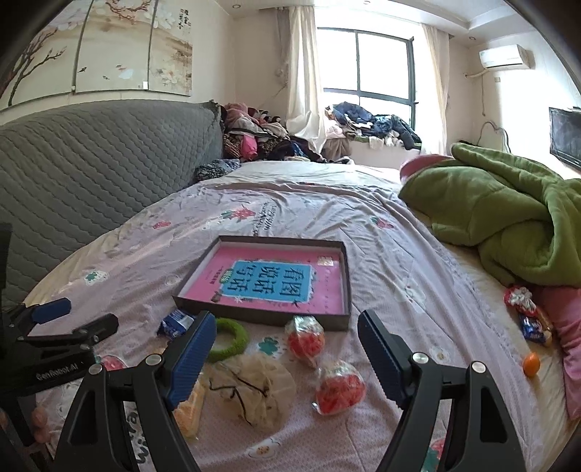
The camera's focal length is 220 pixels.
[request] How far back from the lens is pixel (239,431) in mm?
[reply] 180 millimeters
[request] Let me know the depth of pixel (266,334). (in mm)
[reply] 316 millimeters
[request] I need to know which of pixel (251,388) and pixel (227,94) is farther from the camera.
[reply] Pixel (227,94)
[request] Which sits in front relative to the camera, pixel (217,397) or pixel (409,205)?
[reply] Pixel (217,397)
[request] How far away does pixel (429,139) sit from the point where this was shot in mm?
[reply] 2261 millimeters
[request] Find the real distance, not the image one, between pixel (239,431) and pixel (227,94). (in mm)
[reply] 2877 millimeters
